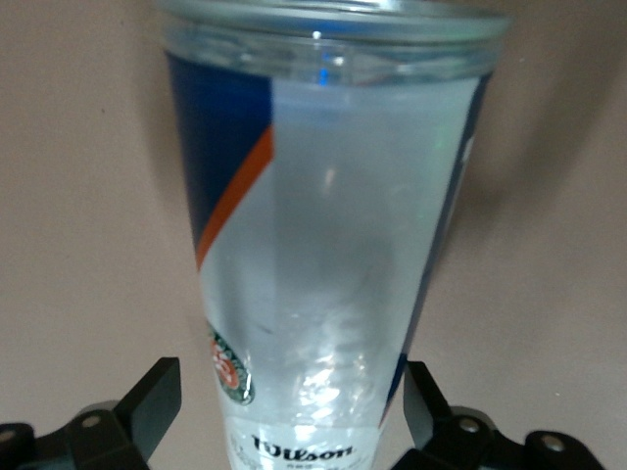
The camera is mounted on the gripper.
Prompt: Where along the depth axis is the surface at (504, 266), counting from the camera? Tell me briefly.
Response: I'd say 16.5 cm.

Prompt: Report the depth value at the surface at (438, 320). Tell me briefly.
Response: I'd estimate 18.7 cm.

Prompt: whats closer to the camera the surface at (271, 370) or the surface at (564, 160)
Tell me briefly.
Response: That's the surface at (271, 370).

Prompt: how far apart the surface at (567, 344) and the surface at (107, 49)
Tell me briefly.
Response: Straight line: 23.7 cm.

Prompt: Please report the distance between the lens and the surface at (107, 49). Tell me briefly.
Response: Depth: 12.8 cm.

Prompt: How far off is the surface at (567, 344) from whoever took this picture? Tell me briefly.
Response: Estimated at 18.8 cm.

